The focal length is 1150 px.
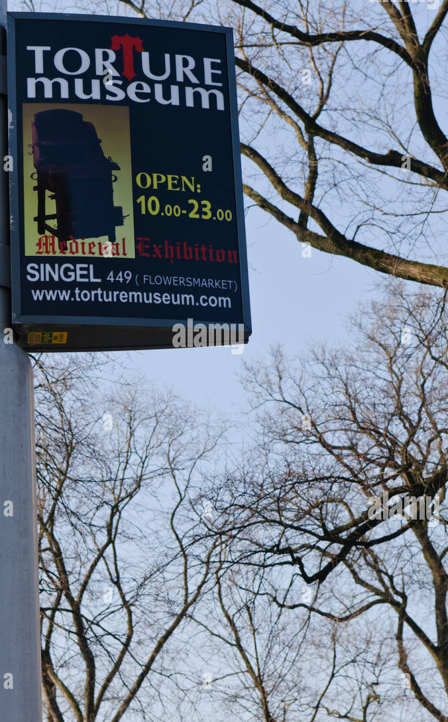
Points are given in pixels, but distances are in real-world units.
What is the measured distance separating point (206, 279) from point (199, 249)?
0.17m

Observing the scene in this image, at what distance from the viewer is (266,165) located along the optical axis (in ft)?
53.0

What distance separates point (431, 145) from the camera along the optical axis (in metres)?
13.8

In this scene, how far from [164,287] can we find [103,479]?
46.1ft

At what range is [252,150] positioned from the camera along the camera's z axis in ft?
53.5

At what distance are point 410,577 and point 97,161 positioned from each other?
13881 millimetres

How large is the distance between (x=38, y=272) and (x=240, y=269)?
1.02 meters

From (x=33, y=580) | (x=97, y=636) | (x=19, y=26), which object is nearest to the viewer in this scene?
(x=33, y=580)

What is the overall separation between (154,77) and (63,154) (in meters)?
0.61

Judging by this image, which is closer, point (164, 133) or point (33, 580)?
point (33, 580)

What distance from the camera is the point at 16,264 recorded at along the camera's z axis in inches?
189

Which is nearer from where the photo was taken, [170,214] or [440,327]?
[170,214]

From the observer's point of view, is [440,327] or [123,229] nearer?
[123,229]

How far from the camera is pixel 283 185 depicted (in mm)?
15863

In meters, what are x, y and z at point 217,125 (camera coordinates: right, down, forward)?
(-0.03, -1.13, 5.55)

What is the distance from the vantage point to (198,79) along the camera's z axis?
18.1 feet

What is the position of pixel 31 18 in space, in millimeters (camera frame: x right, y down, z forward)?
(-874, -1555, 5240)

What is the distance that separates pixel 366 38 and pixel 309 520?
5999 mm

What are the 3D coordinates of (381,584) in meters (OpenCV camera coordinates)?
(2.48, 3.52, 18.19)

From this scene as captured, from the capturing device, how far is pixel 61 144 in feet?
16.8

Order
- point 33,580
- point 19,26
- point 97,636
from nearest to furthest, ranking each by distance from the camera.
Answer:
point 33,580 < point 19,26 < point 97,636

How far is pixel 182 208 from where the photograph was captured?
536 cm

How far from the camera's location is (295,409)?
18.7 m
